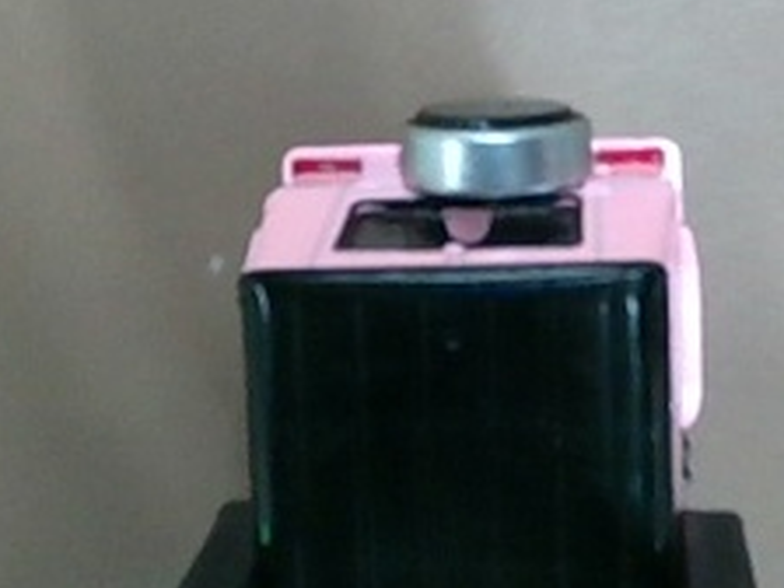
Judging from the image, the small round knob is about 2 cm long.
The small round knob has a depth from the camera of 15 cm.
